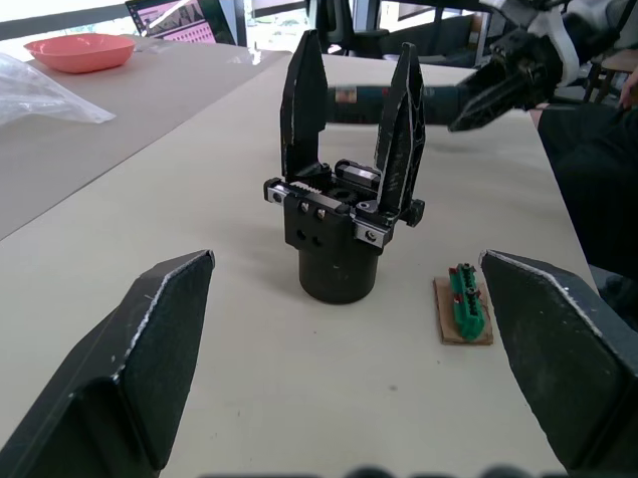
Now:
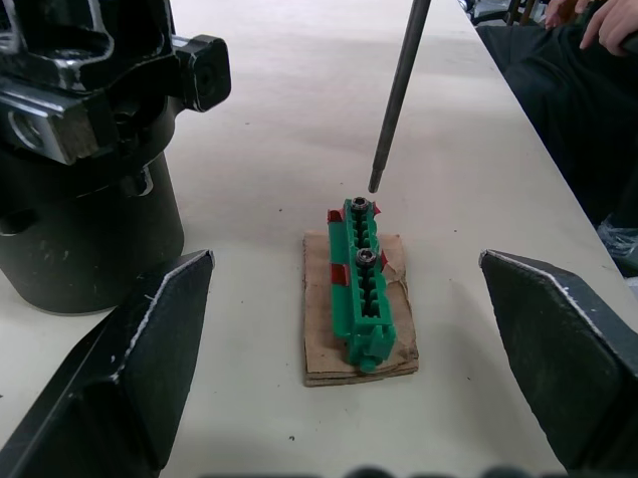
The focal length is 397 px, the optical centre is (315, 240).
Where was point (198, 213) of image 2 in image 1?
[379, 263]
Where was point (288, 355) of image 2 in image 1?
[433, 331]
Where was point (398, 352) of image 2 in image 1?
[484, 334]
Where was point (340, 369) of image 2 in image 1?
[458, 338]
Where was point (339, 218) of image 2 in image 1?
[455, 272]
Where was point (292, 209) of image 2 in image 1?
[426, 265]
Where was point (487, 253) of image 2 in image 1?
on the gripper
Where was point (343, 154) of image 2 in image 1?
[450, 235]
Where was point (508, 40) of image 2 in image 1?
[579, 120]
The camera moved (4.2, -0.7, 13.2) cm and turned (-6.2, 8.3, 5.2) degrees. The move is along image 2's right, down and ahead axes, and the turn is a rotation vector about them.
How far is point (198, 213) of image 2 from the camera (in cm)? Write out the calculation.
In image 1: (379, 263)
Lens distortion: small
Without the rotation = (379, 263) rotated by (6.2, -8.3, -5.2) degrees = (321, 217)
Shift in x = 321 - 198 = 123 px
Pixels from centre = 321 - 315 = 6 px
Depth = (focal length * move right - pixels from centre * move ahead) / shift = (397 * 4.2 - 6 * 13.2) / 123 = (1667.4 - 79.2) / 123 = 1588.2 / 123 = 12.9 cm
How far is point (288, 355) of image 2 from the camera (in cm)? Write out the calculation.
In image 1: (433, 331)
Lens distortion: small
Without the rotation = (433, 331) rotated by (6.2, -8.3, -5.2) degrees = (377, 277)
Shift in x = 377 - 288 = 89 px
Pixels from centre = 377 - 315 = 62 px
Depth = (focal length * move right - pixels from centre * move ahead) / shift = (397 * 4.2 - 62 * 13.2) / 89 = (1667.4 - 818.4) / 89 = 849 / 89 = 9.5 cm
